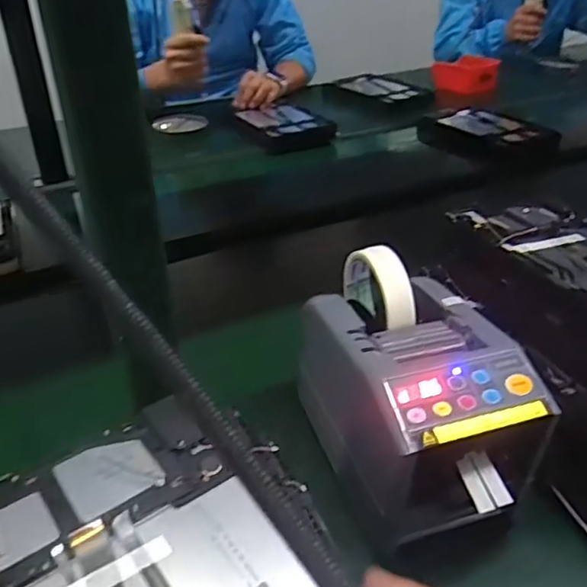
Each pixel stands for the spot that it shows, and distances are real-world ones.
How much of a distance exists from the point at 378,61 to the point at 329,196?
80.2 centimetres

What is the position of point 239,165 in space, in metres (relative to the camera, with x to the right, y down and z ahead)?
(-0.133, -0.316, 1.469)

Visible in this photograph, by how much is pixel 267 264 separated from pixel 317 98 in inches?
17.79

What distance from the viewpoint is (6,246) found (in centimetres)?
78.9

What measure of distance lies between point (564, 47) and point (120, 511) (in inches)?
87.76

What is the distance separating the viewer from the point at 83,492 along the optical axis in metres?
0.27

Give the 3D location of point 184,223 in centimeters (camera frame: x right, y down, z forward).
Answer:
(-27.8, -17.8, 151.8)

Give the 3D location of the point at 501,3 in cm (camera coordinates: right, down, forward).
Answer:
(59.9, -83.4, 170.7)

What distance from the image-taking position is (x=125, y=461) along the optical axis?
288 millimetres

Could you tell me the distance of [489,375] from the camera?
367 mm

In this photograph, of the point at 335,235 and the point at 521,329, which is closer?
the point at 521,329

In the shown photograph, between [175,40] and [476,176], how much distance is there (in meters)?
0.67

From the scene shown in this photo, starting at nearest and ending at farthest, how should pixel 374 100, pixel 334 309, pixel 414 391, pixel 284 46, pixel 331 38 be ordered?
pixel 414 391, pixel 334 309, pixel 374 100, pixel 284 46, pixel 331 38

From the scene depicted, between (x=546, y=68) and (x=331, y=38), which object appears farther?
(x=331, y=38)

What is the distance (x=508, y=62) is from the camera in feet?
5.88

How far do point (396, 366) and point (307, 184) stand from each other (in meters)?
1.15

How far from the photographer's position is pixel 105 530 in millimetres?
255

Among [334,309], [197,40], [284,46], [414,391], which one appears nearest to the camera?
[414,391]

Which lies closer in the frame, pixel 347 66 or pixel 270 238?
pixel 270 238

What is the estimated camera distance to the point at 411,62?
1923 mm

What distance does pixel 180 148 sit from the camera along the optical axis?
4.751 ft

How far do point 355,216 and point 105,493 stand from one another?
1.25 m

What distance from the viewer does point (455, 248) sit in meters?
0.54
